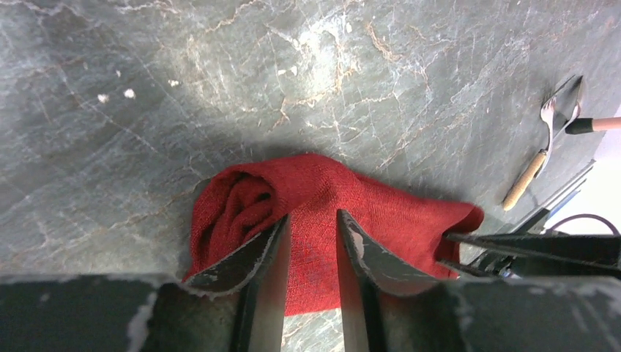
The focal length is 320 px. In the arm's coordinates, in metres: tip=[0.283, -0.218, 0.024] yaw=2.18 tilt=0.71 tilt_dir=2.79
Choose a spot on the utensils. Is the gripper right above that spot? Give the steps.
Utensils: at (556, 114)
Going straight down, the gripper lands at: (307, 212)
Offset right in the picture ≈ 0.348 m
Offset up in the picture ≈ -0.020 m, after correcting for the viewing angle (in raw pixels, the point is above the landing spot)
Picture right, in the arm's axes = (cos(yaw), sin(yaw)) = (cos(2.18), sin(2.18)) = (-0.572, 0.820)
Picture up, in the arm's axes = (-sin(yaw), cos(yaw)) = (-0.820, -0.572)
Move = offset right * picture right + offset up * picture up = 0.348 * (-0.572, 0.820) + (-0.020) * (-0.820, -0.572) = (-0.183, 0.297) m
New position = tip + move = (0.283, -0.218) + (-0.183, 0.297) = (0.100, 0.079) m
Length of the move = sqrt((-0.183)^2 + 0.297^2) = 0.349 m
Lined up (within 0.02 m)? 0.349 >= 0.02, so no
